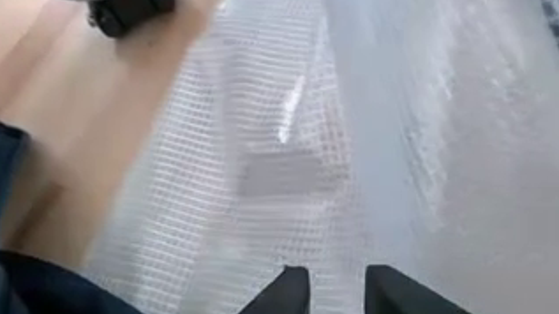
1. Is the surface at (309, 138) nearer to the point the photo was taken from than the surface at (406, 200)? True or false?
false
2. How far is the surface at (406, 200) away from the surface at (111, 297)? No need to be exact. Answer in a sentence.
The distance separating the surface at (406, 200) and the surface at (111, 297) is roughly 4 in.
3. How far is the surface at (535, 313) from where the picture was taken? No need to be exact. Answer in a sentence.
The depth at the surface at (535, 313) is 6 in.
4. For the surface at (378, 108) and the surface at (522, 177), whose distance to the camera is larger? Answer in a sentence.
In terms of distance to the camera, between the surface at (378, 108) and the surface at (522, 177) the larger belongs to the surface at (378, 108).
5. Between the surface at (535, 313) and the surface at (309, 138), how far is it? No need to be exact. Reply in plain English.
Straight-line distance, the surface at (309, 138) to the surface at (535, 313): 4 in.
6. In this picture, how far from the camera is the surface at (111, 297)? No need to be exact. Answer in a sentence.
The depth at the surface at (111, 297) is 8 in.
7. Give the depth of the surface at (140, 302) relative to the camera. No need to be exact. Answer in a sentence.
The surface at (140, 302) is at a depth of 8 in.
